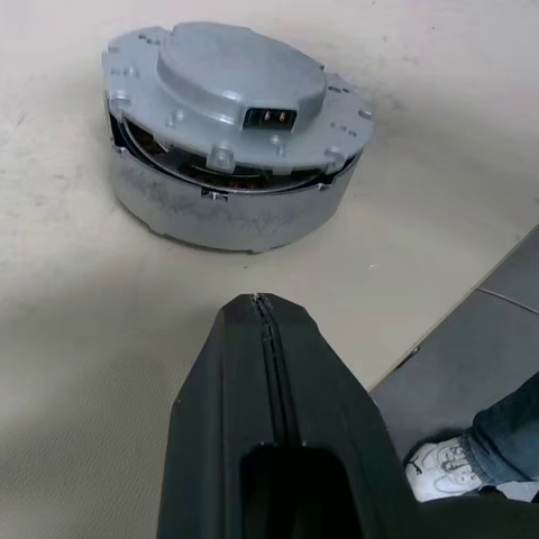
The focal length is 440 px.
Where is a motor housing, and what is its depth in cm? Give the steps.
Position in the image: (219, 215)
Edges: (111, 136), (370, 136)
Size in the image = 370 − 111 = 259 px
Physical size ≈ 8.4 cm
Depth = focal length × physical size / size in the image = 440 × 8.4 / 259 = 14.3 cm
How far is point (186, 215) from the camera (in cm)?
14.1
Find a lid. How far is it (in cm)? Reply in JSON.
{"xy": [237, 80], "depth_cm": 13.1}
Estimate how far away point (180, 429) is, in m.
0.07
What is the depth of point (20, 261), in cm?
14.6
